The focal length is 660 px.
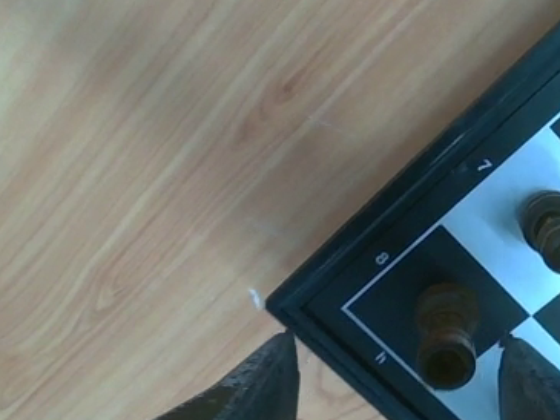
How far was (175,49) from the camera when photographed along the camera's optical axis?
19.0 cm

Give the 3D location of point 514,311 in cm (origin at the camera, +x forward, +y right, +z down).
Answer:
(16.6, 6.2, 2.7)

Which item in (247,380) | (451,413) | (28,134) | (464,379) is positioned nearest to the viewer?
(247,380)

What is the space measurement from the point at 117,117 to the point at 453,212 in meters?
0.098

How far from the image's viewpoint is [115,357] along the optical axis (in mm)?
223

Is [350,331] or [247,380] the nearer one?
[247,380]

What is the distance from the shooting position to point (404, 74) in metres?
0.177

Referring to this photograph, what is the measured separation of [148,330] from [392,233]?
0.091 m

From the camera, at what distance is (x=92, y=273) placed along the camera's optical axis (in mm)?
216

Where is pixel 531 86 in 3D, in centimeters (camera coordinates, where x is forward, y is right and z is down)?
(14.9, 5.8, -2.9)

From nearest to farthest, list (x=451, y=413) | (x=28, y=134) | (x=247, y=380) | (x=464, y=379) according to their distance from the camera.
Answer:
(x=247, y=380) → (x=464, y=379) → (x=451, y=413) → (x=28, y=134)

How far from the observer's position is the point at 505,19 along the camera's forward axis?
167 mm

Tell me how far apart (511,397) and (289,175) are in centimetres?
9.5

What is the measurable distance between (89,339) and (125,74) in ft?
0.280

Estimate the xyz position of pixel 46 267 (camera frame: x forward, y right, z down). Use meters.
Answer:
(0.219, -0.070, 0.018)

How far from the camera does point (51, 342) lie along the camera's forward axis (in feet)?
0.744

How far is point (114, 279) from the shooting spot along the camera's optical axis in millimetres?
215

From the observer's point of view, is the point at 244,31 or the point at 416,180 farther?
the point at 244,31

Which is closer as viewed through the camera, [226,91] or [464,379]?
[464,379]

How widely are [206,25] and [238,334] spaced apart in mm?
91

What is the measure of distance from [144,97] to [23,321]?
86mm

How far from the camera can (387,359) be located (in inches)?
7.06

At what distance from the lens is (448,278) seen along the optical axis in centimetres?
16.8
